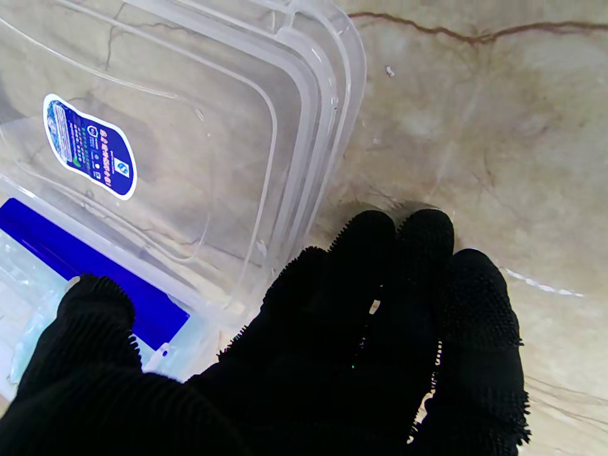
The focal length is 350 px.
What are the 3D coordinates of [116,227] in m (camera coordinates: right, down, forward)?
(-0.131, -0.001, 0.228)

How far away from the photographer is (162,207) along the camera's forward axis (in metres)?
0.187

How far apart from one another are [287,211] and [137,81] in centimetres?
8.5

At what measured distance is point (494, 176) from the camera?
102 mm

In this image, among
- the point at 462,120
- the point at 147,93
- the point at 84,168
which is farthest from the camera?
the point at 84,168

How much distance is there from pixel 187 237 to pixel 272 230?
0.210 feet

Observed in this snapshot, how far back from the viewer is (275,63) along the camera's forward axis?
0.368 ft

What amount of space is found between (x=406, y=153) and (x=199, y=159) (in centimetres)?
8.9

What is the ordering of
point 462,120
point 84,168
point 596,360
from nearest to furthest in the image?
point 462,120, point 596,360, point 84,168

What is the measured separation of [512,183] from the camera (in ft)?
0.333

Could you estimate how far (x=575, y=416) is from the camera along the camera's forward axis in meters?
0.138

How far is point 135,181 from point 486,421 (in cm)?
18.5

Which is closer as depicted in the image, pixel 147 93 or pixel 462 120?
pixel 462 120

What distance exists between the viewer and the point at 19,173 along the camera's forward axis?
247 mm

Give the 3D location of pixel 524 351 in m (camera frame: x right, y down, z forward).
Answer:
(0.078, 0.045, 0.132)

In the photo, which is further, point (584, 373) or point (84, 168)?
point (84, 168)

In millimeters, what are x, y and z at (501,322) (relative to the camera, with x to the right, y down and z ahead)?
(51, 25, 96)

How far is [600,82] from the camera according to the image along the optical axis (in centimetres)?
8.2

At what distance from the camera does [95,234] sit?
22.7cm

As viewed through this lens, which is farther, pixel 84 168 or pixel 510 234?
pixel 84 168

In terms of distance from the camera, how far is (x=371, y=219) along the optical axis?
0.121 meters

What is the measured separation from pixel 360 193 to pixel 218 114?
0.203 ft

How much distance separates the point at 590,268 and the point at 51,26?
0.740 feet
